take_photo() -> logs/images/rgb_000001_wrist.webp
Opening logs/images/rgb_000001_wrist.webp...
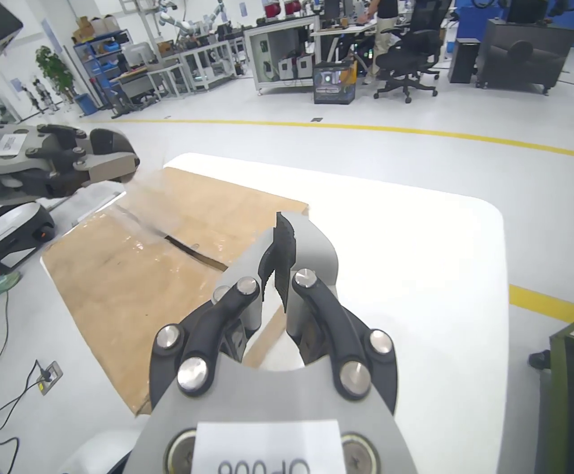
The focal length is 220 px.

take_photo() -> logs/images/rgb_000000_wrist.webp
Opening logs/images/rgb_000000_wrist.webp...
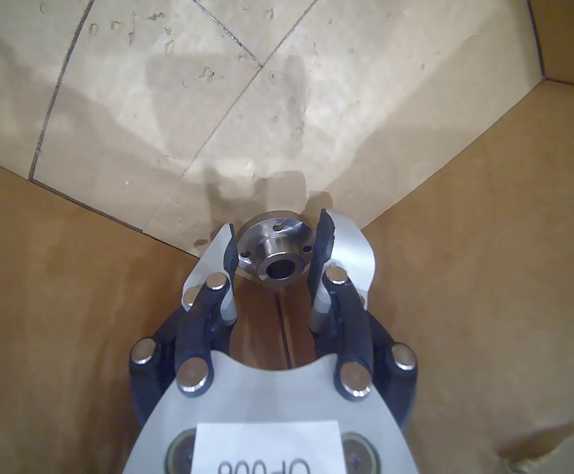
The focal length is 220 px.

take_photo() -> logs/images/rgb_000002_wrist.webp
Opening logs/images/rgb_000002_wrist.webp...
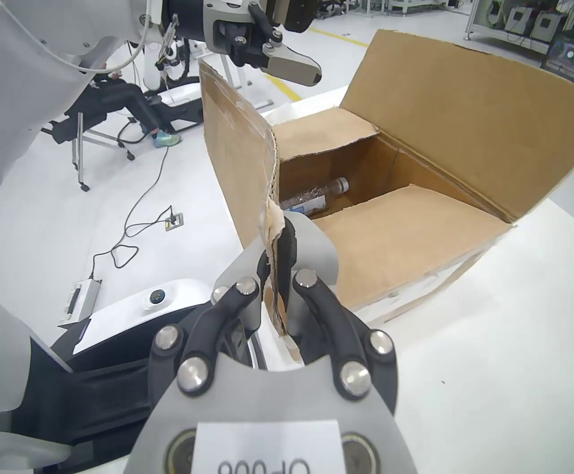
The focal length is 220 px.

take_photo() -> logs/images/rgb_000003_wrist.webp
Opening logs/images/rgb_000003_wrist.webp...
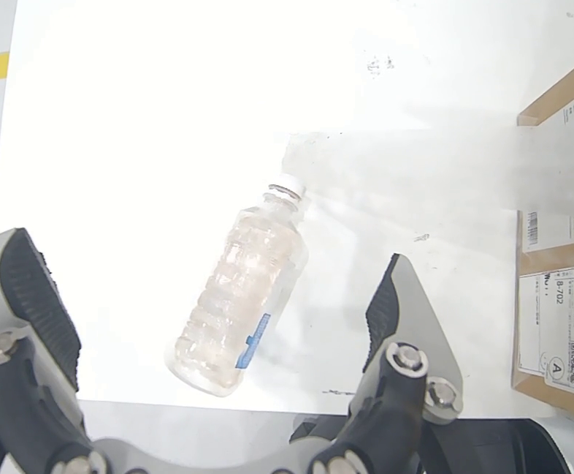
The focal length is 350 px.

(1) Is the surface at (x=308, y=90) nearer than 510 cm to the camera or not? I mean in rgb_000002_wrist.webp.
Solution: yes
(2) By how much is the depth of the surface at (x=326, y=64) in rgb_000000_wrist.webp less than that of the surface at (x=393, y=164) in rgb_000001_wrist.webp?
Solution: 146.4 cm
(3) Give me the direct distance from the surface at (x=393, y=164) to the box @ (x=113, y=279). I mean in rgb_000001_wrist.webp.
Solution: 178.2 cm
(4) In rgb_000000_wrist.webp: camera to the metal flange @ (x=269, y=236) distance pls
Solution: 15.4 cm
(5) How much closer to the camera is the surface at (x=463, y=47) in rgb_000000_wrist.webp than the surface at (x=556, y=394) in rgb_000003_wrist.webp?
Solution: 15.7 cm
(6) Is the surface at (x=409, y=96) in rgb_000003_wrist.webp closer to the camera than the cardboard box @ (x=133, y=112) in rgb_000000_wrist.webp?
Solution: no
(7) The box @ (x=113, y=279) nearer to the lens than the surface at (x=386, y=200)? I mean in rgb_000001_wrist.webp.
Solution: yes
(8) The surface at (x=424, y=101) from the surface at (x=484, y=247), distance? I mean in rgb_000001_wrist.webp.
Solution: 276.8 cm
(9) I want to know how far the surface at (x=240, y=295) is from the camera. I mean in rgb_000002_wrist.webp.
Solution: 8.1 cm
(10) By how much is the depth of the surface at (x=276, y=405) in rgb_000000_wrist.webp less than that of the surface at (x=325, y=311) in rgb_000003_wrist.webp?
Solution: 26.5 cm
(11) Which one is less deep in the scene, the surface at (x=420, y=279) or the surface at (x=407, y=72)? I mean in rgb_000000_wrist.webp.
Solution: the surface at (x=407, y=72)
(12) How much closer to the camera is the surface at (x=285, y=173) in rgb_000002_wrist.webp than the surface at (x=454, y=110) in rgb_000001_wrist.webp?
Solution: 162.7 cm
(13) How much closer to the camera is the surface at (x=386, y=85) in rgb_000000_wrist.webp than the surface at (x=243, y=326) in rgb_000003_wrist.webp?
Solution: 15.3 cm
